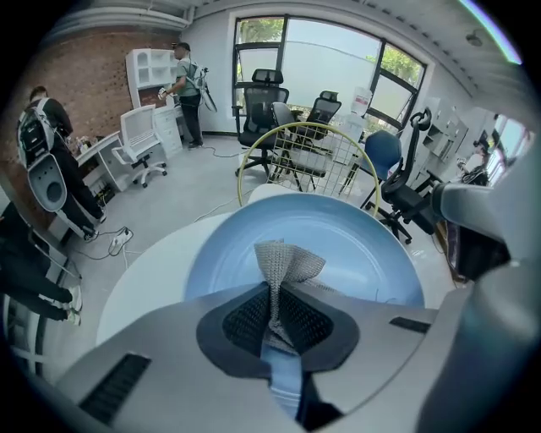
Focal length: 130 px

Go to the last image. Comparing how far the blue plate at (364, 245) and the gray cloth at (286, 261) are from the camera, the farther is the blue plate.
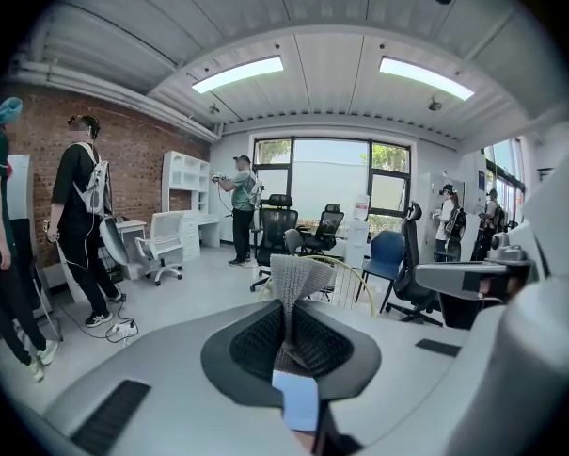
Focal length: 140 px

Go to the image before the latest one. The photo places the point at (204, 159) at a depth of 1.631 m.
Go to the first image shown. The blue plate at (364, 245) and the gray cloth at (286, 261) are 0.134 m apart.
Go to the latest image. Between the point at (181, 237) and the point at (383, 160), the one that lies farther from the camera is the point at (383, 160).
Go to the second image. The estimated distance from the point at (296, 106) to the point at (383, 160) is 2.047 m.
